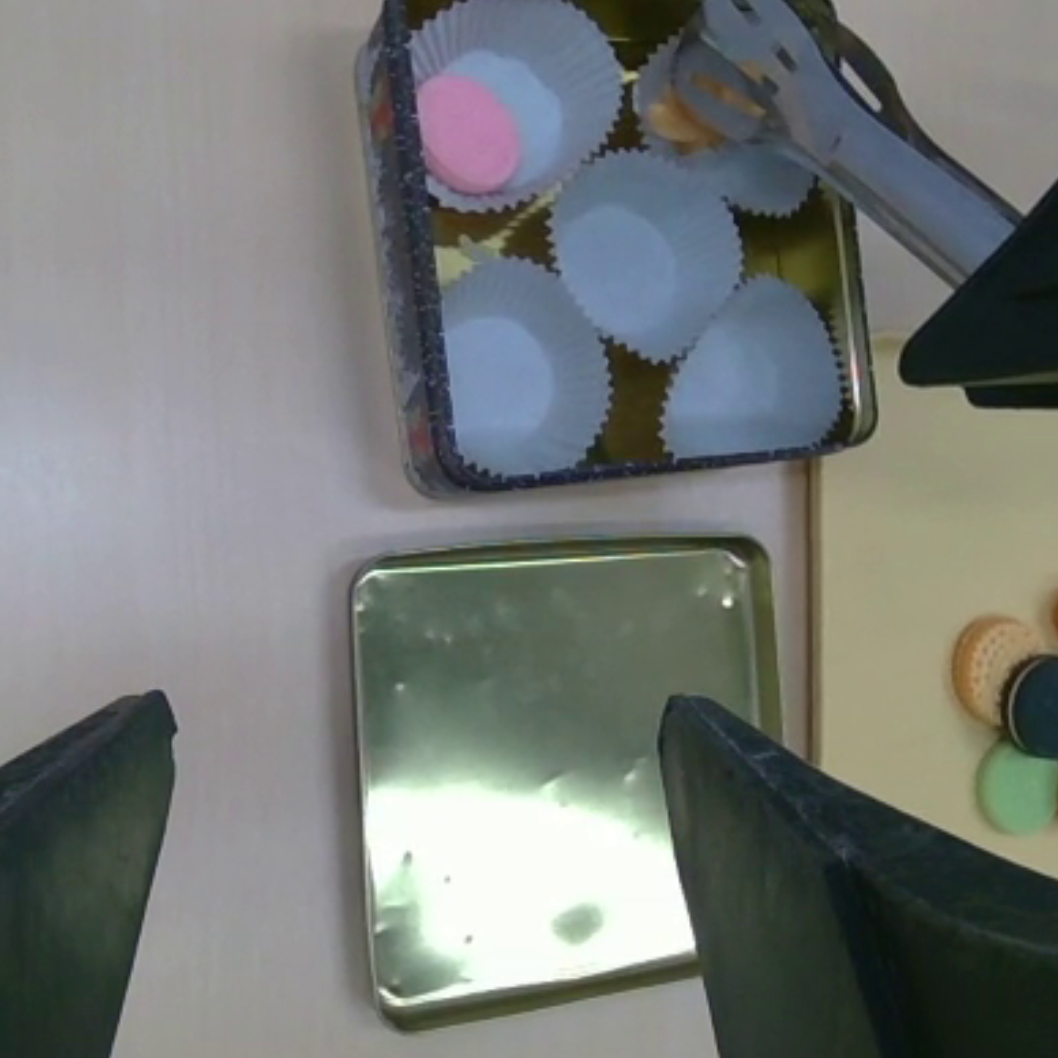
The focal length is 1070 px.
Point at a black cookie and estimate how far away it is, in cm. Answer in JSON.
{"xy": [1053, 704], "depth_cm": 45.7}
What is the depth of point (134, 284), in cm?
35.9
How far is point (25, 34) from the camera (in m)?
0.347
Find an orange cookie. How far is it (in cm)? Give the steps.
Location: (999, 644)
Endpoints: (965, 706), (1014, 621)
Size in the image = sqrt((1014 - 965)^2 + (706 - 621)^2) = 98 px
Real size ≈ 4.4 cm
Distance = focal length * real size / size in the image = 1070 * 4.4 / 98 = 48.0 cm
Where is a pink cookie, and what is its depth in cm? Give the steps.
Location: (470, 134)
Endpoints: (463, 76), (480, 195)
Size in the image = sqrt((480 - 463)^2 + (195 - 76)^2) = 120 px
Real size ≈ 4.3 cm
Distance = focal length * real size / size in the image = 1070 * 4.3 / 120 = 38.3 cm
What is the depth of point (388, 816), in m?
0.389
